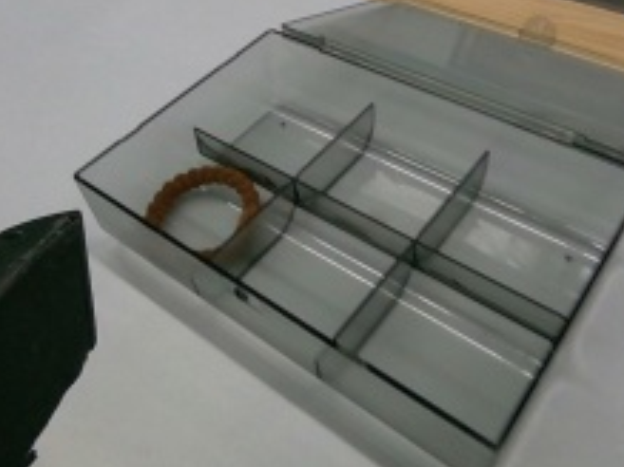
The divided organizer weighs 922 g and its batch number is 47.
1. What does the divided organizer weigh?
The divided organizer weighs 922 g.
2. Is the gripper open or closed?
I can't tell, because only one dark part is visible at the left edge.
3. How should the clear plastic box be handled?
Hold it gently by its outer walls and avoid pressing on the thin dividers.
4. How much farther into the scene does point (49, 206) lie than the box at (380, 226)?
0.050 m
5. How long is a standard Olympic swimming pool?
50 metres
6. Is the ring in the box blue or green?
Brown.
